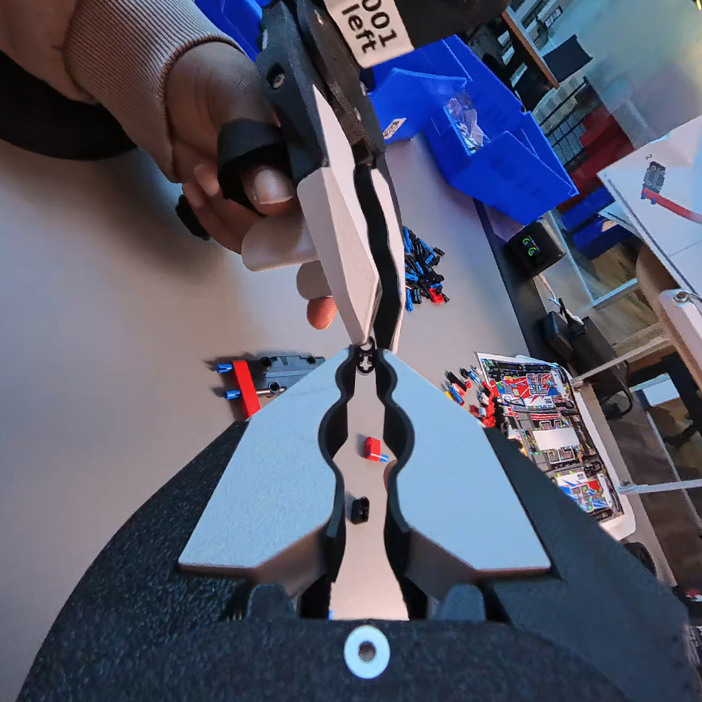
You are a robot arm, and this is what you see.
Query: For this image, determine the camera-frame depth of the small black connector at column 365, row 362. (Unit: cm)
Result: 14.7 centimeters
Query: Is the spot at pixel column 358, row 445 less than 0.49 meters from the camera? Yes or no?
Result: Yes
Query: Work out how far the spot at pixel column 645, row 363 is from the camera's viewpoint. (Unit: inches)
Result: 85.2 inches
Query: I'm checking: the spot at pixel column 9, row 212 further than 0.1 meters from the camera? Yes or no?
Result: Yes
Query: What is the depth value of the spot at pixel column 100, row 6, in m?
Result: 0.196 meters
